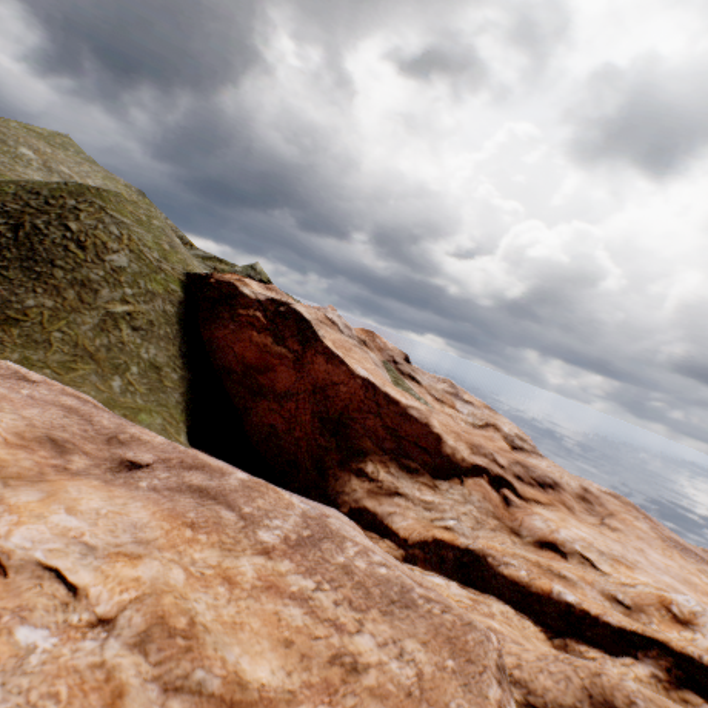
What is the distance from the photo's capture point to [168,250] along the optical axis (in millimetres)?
37960

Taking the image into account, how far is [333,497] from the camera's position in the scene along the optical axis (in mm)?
29004

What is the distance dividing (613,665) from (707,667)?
13.6 feet

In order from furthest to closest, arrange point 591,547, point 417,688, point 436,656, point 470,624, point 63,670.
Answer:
point 591,547
point 470,624
point 436,656
point 417,688
point 63,670

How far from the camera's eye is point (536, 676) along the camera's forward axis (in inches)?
657

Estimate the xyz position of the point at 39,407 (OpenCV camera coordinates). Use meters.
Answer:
(-12.83, 2.15, 19.50)

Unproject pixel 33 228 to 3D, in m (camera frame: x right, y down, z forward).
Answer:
(-20.81, -8.13, 30.62)

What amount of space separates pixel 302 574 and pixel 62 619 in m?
6.77

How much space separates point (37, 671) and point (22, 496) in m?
6.48

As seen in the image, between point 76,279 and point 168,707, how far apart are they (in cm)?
2589

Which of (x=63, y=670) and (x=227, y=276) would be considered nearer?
(x=63, y=670)

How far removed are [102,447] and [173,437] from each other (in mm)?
7994

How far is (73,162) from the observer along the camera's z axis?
64729 mm

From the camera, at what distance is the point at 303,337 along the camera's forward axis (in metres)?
33.9

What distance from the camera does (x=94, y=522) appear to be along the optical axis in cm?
1544

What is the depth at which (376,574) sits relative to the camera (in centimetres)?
1692

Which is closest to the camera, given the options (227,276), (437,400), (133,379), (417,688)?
(417,688)

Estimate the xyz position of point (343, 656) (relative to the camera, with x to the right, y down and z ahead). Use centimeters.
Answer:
(-31, 816, 1361)

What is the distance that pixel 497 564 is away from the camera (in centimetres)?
2612

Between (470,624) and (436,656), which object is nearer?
(436,656)

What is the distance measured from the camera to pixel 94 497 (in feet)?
54.1

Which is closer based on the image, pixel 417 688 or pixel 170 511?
pixel 417 688

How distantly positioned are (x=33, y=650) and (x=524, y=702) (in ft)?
45.7
